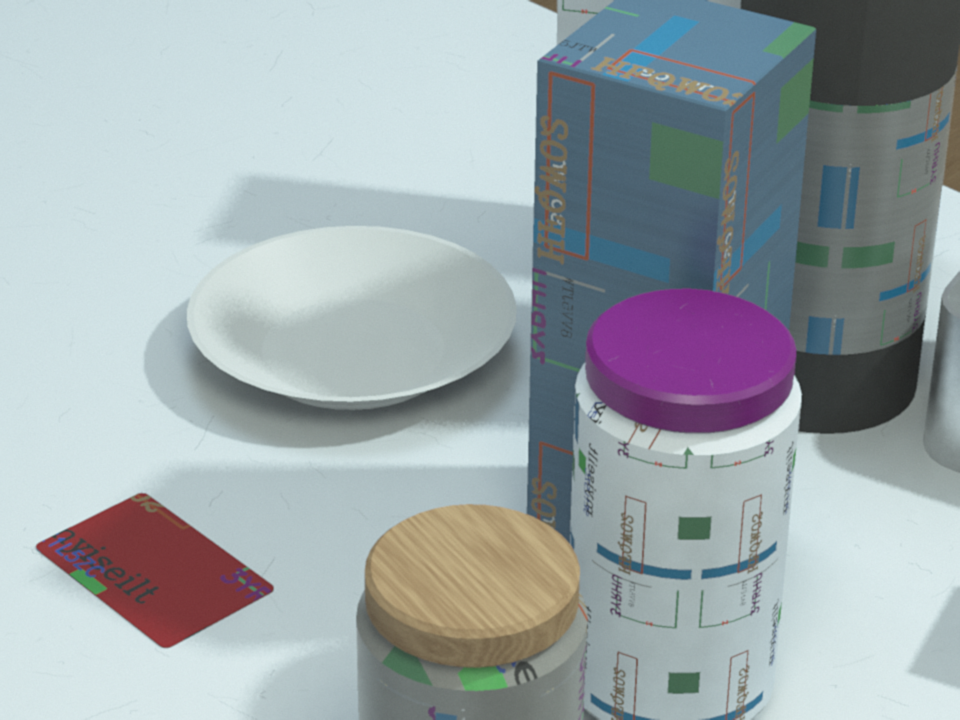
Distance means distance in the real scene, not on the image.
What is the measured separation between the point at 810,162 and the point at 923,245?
7.0 cm

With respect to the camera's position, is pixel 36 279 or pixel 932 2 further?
pixel 36 279

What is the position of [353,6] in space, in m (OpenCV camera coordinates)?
(-0.071, -0.198, 1.408)

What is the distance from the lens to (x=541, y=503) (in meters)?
0.969

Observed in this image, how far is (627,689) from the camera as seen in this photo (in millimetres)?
884

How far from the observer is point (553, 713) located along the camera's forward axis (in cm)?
78.5

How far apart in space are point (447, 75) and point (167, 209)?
19.7cm

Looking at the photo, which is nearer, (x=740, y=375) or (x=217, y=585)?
(x=740, y=375)

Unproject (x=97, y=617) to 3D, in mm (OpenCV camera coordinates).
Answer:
(-145, 98, 956)

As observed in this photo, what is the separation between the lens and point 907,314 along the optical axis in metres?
1.044

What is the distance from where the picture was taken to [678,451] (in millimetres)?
824

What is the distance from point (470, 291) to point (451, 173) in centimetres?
13.9

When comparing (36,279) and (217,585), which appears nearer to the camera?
(217,585)

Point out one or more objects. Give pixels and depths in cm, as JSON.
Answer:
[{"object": "plate", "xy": [351, 315], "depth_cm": 113.0}]

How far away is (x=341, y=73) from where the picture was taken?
1339 millimetres

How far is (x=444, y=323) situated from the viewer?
112.1cm

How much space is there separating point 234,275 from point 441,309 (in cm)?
9.4

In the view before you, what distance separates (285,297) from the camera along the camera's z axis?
3.722ft
